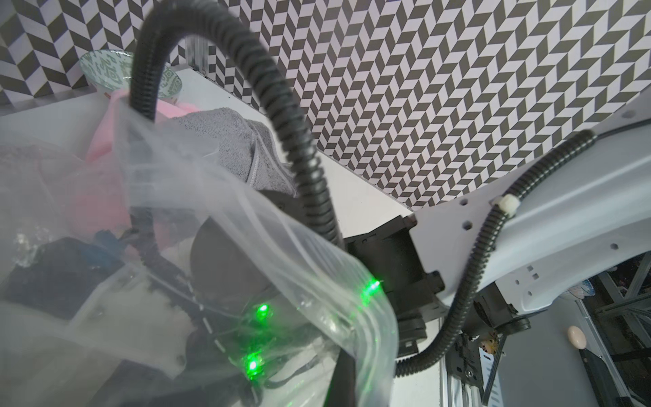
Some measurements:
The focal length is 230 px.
Between the surface at (x=349, y=129) and the surface at (x=436, y=241), the one closer to the camera is the surface at (x=436, y=241).
The scene depth at the surface at (x=464, y=163) is 56.4 cm.
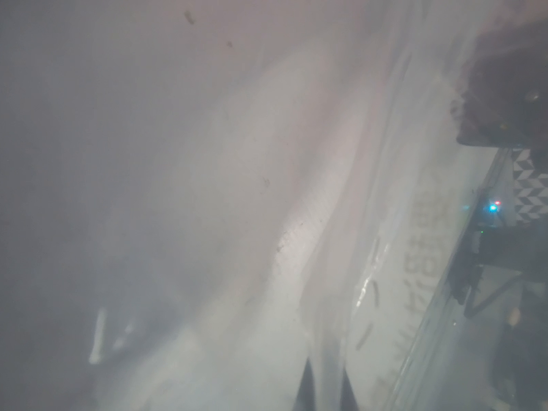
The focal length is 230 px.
Between the surface at (x=306, y=166) and the surface at (x=194, y=39), the one closer to the camera is the surface at (x=194, y=39).
The scene depth at the surface at (x=50, y=200) is 8.6 cm.
